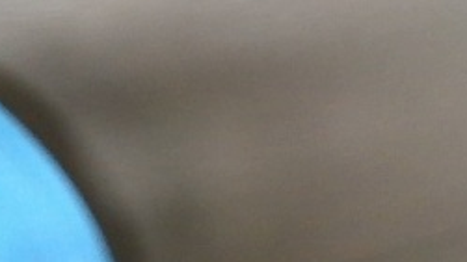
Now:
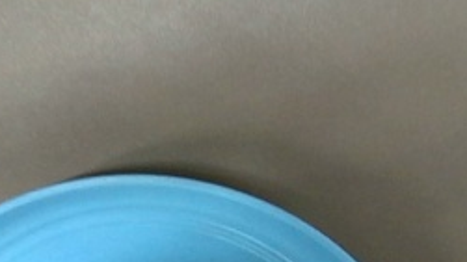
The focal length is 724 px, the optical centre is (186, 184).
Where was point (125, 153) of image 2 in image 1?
out of view
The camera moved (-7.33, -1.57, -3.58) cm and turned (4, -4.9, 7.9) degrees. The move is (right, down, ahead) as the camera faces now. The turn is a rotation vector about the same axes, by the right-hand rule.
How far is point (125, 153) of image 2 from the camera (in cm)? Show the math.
Same point in image 1: out of view, so can't triangulate
Depth ≈ 24.0 cm
